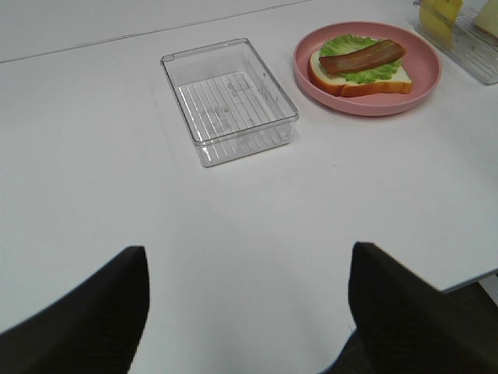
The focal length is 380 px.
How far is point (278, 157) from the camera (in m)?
0.484
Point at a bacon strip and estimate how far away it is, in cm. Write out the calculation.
Location: (386, 51)
Edge pixels: (324, 68), (403, 47)
Size in pixels = sqrt((403 - 324)^2 + (68 - 47)^2) = 82 px
Physical size ≈ 12.3 cm
Depth = focal length * physical size / size in pixels = 380 * 12.3 / 82 = 57.0 cm
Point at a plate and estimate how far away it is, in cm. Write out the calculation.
Location: (421, 58)
Edge pixels: (294, 61), (439, 76)
Size in pixels = sqrt((439 - 294)^2 + (76 - 61)^2) = 146 px
Physical size ≈ 20.4 cm
Depth = focal length * physical size / size in pixels = 380 * 20.4 / 146 = 53.1 cm
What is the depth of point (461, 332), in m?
0.071
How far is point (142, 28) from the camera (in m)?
0.693
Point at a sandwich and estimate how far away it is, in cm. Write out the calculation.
Location: (352, 66)
Edge pixels: (308, 68), (401, 62)
Size in pixels = sqrt((401 - 308)^2 + (68 - 62)^2) = 93 px
Physical size ≈ 13.4 cm
Depth = focal length * physical size / size in pixels = 380 * 13.4 / 93 = 54.8 cm
